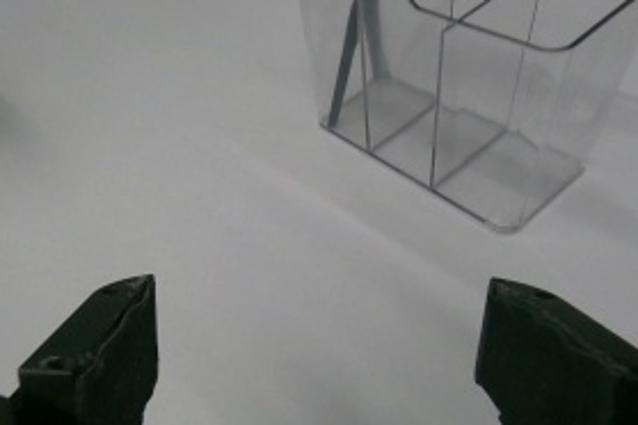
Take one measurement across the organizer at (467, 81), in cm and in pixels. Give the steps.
Physical size ≈ 13.0 cm
Edges: (319, 113), (604, 113)
Apparent size = 604 − 319 = 285 px
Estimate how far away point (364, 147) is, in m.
0.256
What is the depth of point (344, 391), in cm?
18.6
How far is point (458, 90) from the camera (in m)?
0.182
